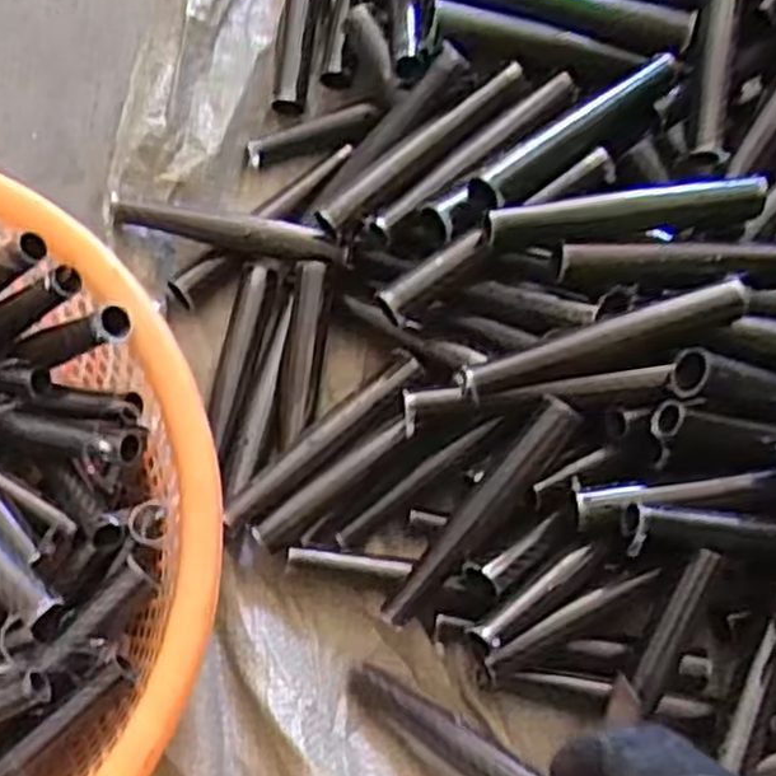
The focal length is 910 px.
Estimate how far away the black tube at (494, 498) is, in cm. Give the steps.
Endpoints: (568, 406), (393, 625)
True size ≈ 15.3 cm
Size in the image = √((568 - 393)² + (625 - 406)²) = 280 px
Distance = focal length × true size / size in the image = 910 × 15.3 / 280 = 49.7 cm
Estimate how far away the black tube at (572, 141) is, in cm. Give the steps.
Endpoints: (474, 205), (676, 61)
True size ≈ 13.8 cm
Size in the image = √((676 - 474)² + (205 - 61)²) = 248 px
Distance = focal length × true size / size in the image = 910 × 13.8 / 248 = 50.6 cm
